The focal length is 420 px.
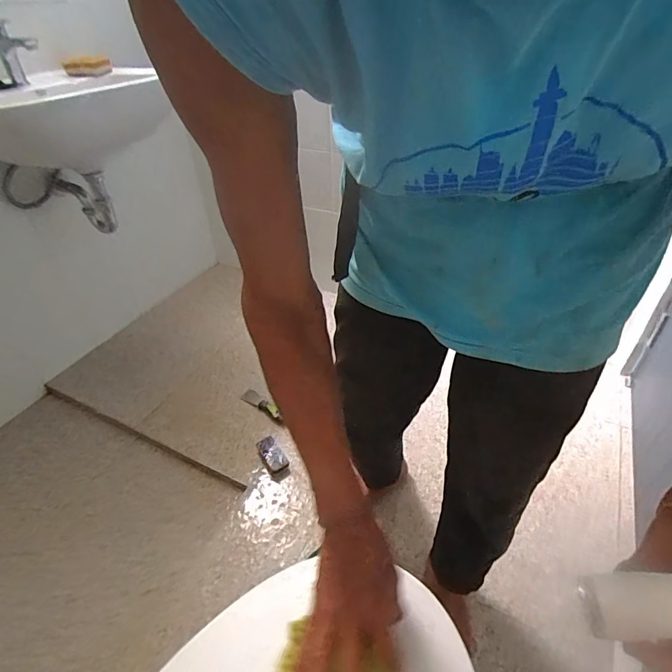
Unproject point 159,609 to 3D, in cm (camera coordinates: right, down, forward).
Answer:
(-36.1, 56.2, 87.1)

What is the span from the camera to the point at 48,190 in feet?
4.19

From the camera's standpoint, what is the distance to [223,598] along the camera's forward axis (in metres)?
0.87

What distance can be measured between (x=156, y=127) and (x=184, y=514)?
1242mm

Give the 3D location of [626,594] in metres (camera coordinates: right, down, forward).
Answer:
(0.158, 0.140, 0.231)

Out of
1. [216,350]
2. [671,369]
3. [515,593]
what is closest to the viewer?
[515,593]

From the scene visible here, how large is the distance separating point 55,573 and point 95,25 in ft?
4.52

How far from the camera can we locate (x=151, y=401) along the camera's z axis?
1.31 m

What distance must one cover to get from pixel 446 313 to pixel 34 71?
1.20 metres

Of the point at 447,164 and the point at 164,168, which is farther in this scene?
the point at 164,168

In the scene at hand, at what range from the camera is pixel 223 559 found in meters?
0.93

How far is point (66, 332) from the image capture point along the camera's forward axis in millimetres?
1446

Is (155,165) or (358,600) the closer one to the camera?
(358,600)

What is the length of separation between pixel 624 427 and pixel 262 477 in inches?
38.55

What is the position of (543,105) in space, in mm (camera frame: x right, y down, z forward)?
(105, -117, 216)

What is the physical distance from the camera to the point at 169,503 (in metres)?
1.08

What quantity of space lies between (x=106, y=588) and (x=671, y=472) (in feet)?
3.97

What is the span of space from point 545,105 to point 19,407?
5.030ft

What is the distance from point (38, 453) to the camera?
1.17 metres

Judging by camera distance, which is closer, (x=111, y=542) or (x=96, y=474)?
(x=111, y=542)

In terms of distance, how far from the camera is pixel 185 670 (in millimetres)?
433

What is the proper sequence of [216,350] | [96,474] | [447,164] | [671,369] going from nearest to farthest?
[447,164], [671,369], [96,474], [216,350]

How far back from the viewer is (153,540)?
1002 millimetres
